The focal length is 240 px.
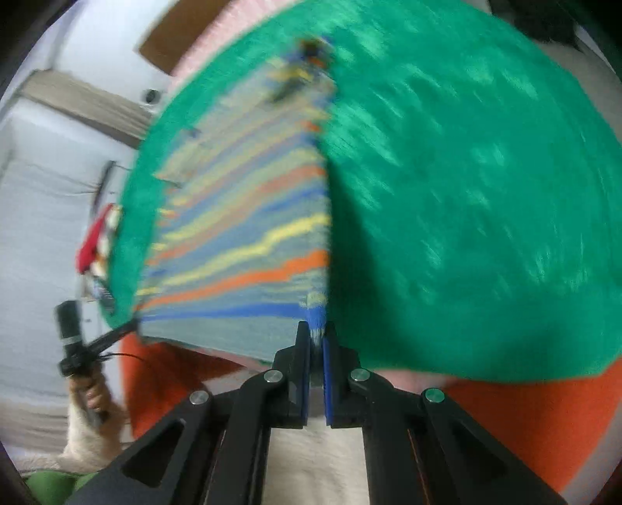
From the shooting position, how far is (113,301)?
596 mm

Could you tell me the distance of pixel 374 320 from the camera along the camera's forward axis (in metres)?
0.184

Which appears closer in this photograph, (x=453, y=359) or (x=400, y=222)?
(x=453, y=359)

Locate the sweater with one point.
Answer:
(241,241)

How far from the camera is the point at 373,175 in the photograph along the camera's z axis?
0.208m

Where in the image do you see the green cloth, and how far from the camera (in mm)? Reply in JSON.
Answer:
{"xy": [467, 194], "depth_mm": 158}

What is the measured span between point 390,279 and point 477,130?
0.546ft

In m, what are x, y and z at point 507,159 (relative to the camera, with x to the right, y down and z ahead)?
(0.164, -0.092, 0.138)

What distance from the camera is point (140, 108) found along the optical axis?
5.573ft

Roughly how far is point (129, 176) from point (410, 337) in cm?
144.7

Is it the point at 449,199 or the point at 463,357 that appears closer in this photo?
the point at 463,357

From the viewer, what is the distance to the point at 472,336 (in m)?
0.139

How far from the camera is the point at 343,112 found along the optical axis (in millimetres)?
244

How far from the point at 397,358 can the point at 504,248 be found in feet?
0.385

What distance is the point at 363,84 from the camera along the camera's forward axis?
9.40 inches

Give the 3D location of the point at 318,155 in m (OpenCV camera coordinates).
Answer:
(0.004, -0.119, 0.233)

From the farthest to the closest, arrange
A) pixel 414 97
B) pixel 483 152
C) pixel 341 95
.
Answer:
pixel 341 95, pixel 414 97, pixel 483 152

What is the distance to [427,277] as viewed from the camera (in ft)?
0.546

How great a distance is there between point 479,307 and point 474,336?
0.070 ft
